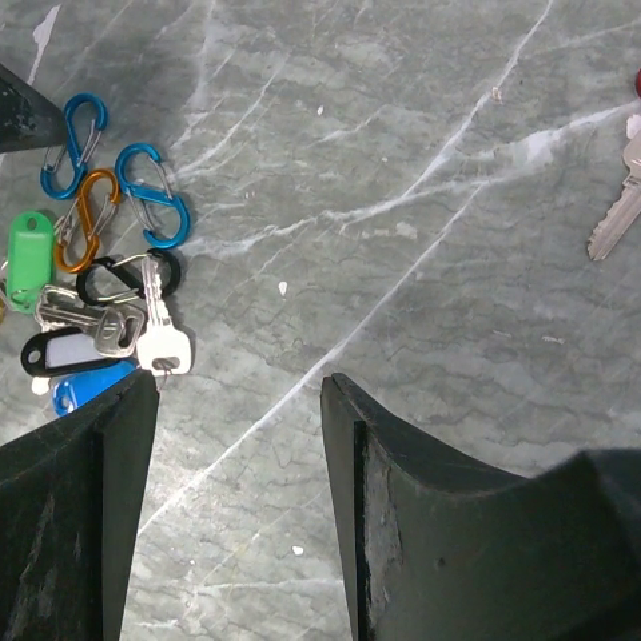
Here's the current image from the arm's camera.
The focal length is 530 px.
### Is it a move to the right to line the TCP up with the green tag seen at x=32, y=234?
no

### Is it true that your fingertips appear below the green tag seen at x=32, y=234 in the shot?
yes

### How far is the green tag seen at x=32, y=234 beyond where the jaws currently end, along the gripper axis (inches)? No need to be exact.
4 inches

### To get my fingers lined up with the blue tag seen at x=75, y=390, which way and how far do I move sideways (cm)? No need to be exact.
left: 8 centimetres

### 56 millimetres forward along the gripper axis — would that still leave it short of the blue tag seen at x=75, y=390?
no

